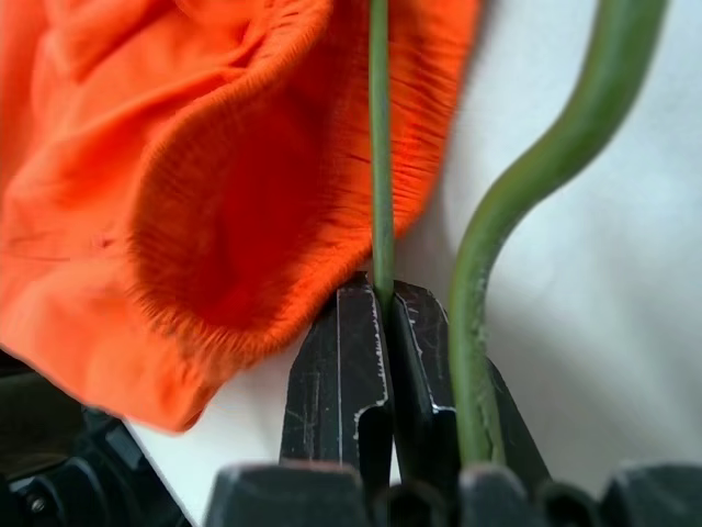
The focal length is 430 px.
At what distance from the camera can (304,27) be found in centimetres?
7.8

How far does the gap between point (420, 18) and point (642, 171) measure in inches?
2.09

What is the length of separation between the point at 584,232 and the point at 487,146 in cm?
2.6

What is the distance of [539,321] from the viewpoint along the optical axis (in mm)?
91

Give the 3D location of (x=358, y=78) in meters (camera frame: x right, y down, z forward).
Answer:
(0.003, -0.040, 0.093)

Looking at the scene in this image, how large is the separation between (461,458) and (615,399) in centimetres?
4.7

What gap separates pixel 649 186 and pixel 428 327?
2.00 inches

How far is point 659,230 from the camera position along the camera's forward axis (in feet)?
0.258

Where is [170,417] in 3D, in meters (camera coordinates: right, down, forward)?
(-0.040, 0.036, 0.099)

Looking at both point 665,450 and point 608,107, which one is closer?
point 608,107

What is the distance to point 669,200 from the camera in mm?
78

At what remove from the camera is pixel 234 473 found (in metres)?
0.047

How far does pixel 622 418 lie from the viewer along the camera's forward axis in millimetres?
84

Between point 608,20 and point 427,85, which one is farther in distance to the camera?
point 427,85

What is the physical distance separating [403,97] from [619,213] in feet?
0.160

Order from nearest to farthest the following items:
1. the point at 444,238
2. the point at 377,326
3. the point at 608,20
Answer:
the point at 608,20 → the point at 377,326 → the point at 444,238

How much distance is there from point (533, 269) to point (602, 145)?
0.043 m

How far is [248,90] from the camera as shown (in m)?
0.080

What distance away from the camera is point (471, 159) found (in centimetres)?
9.2

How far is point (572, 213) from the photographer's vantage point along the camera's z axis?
87 mm

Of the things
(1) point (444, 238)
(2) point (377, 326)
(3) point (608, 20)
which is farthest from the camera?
(1) point (444, 238)

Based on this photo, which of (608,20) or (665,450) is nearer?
(608,20)

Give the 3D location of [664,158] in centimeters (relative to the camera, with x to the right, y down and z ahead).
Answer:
(5.8, -1.9, 7.8)
